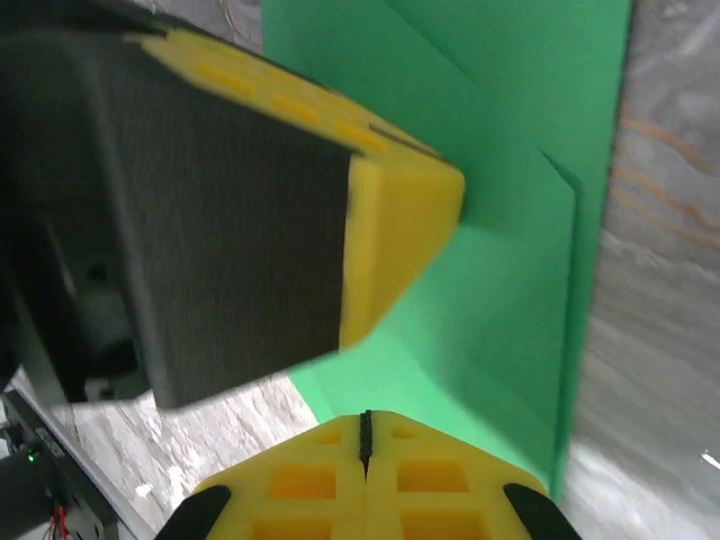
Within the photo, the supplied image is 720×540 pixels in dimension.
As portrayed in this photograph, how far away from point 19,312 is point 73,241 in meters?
0.016

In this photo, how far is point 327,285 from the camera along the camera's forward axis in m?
0.071

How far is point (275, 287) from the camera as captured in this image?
0.069 metres

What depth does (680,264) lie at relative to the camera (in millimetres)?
77

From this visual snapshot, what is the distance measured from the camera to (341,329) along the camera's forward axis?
0.251 ft

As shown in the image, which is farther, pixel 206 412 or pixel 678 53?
pixel 206 412

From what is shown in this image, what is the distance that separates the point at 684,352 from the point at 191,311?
8.6 centimetres

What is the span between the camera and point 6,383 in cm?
7.8

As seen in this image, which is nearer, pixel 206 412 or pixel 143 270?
pixel 143 270

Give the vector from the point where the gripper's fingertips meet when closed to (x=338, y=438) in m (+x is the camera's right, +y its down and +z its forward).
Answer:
(-0.005, -0.005, -0.013)

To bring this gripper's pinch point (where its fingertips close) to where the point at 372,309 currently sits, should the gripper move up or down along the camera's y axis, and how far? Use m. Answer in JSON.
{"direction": "up", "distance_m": 0.029}

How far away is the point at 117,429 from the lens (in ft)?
0.871

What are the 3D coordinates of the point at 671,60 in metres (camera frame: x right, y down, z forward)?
(0.051, -0.035, 0.072)

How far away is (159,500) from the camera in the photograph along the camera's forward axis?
24.8cm

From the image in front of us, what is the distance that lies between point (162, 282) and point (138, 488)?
0.263 m

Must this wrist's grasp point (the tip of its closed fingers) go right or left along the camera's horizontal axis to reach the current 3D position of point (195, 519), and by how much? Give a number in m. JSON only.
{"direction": "left", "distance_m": 0.022}

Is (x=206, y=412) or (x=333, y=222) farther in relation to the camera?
(x=206, y=412)

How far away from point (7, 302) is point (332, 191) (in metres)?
0.053

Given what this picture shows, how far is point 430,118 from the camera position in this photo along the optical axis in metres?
0.100

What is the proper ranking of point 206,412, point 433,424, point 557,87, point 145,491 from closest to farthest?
point 557,87
point 433,424
point 206,412
point 145,491

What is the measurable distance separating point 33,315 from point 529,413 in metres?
0.099

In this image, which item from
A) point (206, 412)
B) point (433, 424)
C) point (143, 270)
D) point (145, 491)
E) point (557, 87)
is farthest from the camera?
point (145, 491)

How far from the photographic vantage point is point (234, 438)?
0.182m

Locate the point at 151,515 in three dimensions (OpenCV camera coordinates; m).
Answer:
(-0.127, 0.149, 0.263)

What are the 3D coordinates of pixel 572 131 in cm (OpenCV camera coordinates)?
(4.0, -2.6, 8.3)

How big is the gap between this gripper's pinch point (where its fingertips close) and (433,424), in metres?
0.031

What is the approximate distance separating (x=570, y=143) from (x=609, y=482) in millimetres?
71
